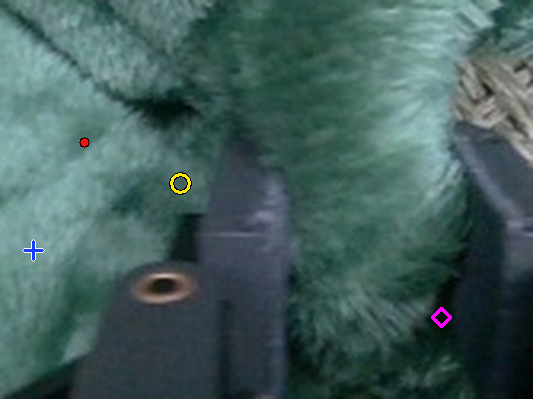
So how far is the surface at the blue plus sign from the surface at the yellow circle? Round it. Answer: Straight-line distance, the surface at the blue plus sign to the surface at the yellow circle: 2 cm.
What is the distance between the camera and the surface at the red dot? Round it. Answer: The distance between the camera and the surface at the red dot comes out to 11 cm.
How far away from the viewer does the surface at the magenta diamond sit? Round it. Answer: The distance between the camera and the surface at the magenta diamond comes out to 9 cm.
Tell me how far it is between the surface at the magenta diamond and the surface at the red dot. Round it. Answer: The surface at the magenta diamond and the surface at the red dot are 6 cm apart.
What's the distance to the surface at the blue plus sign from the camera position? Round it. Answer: The surface at the blue plus sign lies at roughly 10 cm from the camera.
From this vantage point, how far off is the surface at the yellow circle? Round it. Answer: The surface at the yellow circle lies at roughly 10 cm from the camera.
